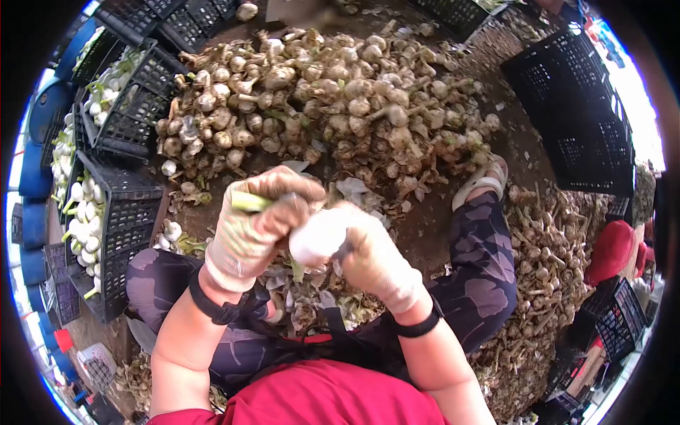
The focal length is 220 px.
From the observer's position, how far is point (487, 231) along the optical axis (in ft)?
1.25

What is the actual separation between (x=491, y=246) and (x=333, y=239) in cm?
33.9

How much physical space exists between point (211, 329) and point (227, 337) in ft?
0.31

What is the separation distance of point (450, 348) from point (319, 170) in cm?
48.7

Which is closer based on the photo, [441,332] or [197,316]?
[197,316]

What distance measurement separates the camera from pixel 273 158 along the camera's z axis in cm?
56.8

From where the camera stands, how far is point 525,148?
55.2 cm

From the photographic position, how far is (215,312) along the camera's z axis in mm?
190

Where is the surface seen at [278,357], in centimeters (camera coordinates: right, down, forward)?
(-9.4, 21.1, 29.0)

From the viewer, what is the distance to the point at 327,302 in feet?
1.73

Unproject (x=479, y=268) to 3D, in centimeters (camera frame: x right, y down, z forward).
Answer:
(23.2, 7.3, 30.2)

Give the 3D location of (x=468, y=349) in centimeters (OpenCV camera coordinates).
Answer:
(20.3, 19.6, 25.5)

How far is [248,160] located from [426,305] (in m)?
0.55

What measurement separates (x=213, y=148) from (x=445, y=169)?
0.64 m

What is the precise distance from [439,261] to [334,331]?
389mm

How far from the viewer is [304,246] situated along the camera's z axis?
0.16 metres

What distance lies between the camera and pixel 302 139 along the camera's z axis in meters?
0.49

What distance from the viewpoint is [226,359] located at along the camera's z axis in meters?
0.27

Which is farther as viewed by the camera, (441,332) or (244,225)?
(441,332)

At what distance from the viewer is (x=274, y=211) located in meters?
0.16
